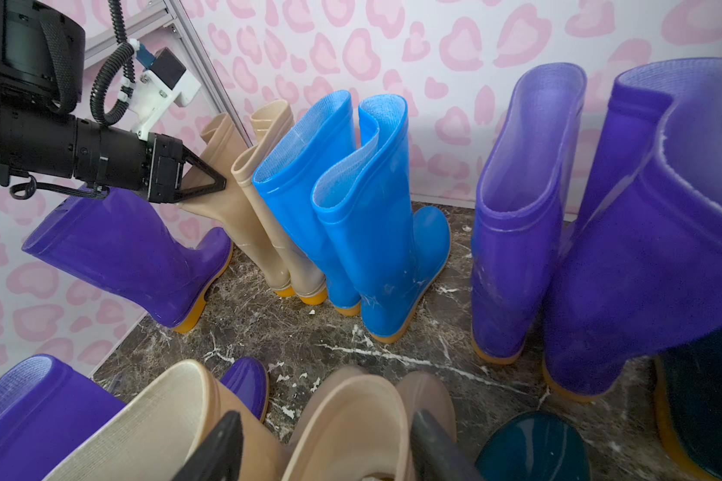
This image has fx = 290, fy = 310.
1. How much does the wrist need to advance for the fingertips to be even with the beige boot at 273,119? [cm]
35.3 centimeters.
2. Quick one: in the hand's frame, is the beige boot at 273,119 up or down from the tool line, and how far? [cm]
Up: 7.2 centimeters.
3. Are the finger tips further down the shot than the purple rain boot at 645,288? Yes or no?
Yes.
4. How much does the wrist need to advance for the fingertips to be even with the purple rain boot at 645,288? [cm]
9.6 centimeters.
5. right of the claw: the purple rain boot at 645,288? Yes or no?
Yes.
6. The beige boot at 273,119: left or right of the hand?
Left.
